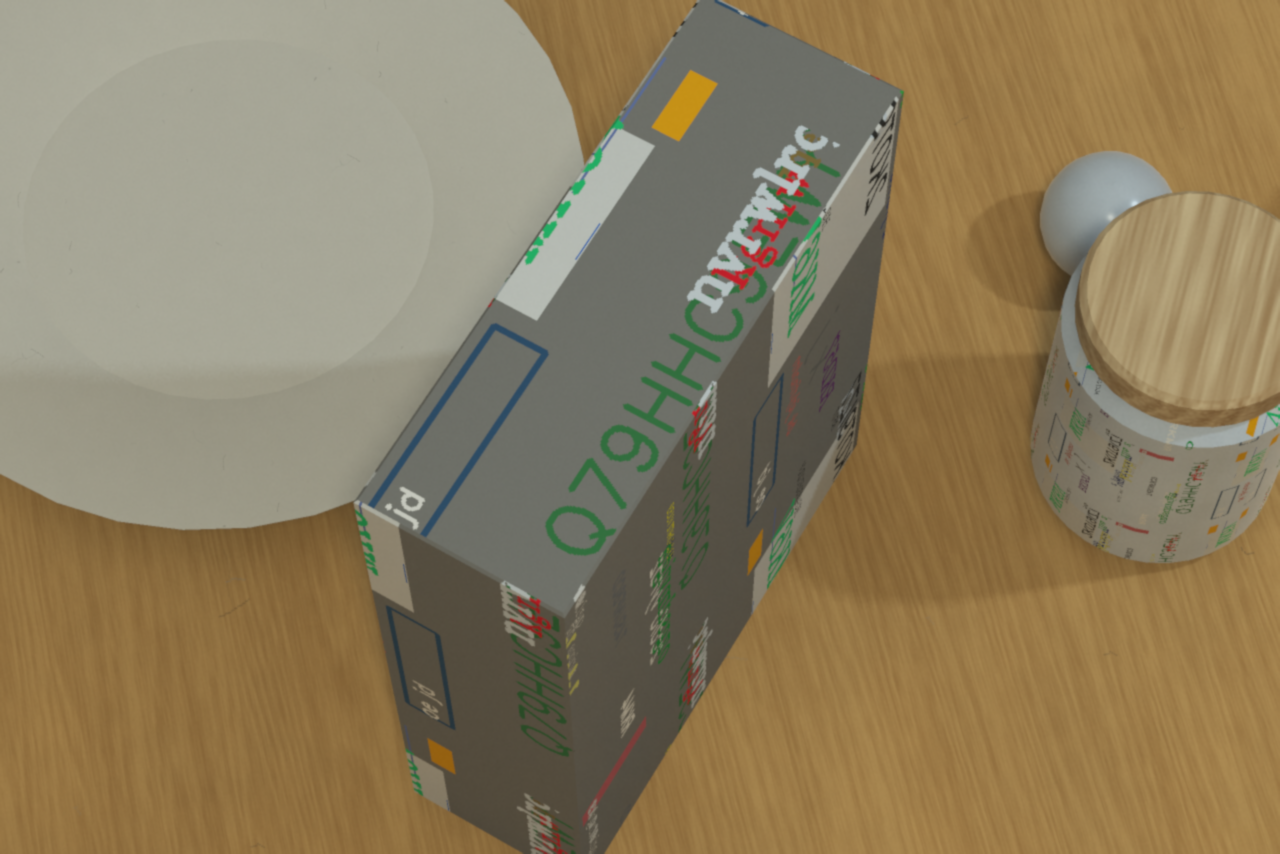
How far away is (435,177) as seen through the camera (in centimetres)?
103.9

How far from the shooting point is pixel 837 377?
917 mm

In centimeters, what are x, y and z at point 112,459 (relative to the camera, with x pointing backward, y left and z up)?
(-98.9, 16.2, -1.0)

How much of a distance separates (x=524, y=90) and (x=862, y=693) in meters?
0.23

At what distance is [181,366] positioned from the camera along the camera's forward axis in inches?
39.82

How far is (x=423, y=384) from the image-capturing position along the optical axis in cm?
100.0

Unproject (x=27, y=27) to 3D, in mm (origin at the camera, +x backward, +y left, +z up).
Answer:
(-1056, 201, 131)

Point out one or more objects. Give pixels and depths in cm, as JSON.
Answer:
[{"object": "jar", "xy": [1166, 380], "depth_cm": 89.0}, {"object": "box", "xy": [633, 434], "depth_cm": 76.9}]

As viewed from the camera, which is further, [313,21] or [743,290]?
[313,21]

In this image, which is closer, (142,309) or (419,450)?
(419,450)

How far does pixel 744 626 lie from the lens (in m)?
0.98

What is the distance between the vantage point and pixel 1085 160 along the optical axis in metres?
1.00

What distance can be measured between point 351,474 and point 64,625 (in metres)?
0.10

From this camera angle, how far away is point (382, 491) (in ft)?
2.50

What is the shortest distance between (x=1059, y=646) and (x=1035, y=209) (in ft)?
0.50

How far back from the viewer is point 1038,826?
0.95 meters

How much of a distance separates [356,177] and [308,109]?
31 mm

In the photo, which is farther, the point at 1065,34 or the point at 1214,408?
the point at 1065,34
